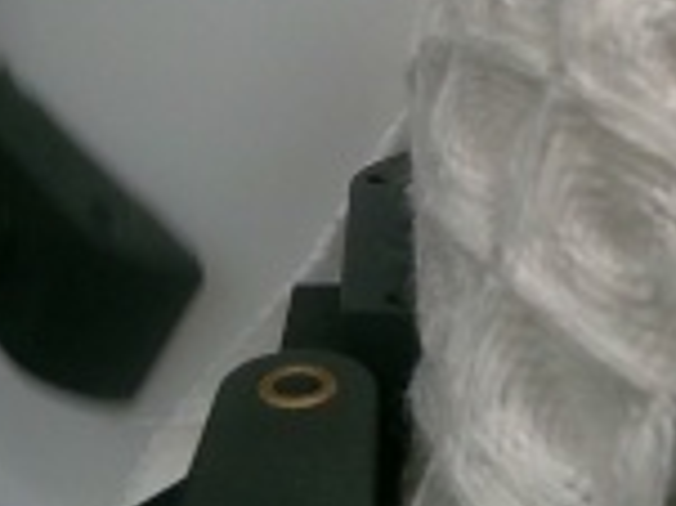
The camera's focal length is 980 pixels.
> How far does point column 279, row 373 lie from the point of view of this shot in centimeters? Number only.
7.8
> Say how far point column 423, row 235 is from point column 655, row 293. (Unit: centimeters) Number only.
1.8
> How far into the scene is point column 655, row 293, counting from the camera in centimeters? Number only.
6.4
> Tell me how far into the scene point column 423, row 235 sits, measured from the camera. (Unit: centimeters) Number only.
7.3
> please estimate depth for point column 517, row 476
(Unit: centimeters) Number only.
6.7
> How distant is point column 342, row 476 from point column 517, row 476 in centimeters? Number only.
1.2
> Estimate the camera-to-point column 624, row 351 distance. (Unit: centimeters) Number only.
6.5
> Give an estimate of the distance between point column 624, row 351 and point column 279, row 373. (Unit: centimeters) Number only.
2.7
